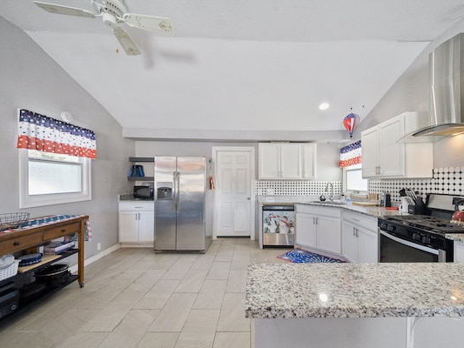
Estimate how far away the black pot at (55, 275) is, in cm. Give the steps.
Opposite edges: (36, 281), (69, 270)
Actual size ~ 37.7 cm
Size in the image = sqrt((69 - 36)**2 + (281 - 270)**2) = 35 px
Focal length ~ 220 px
Depth = focal length * actual size / size in the image = 220 * 37.7 / 35 = 237.0 cm
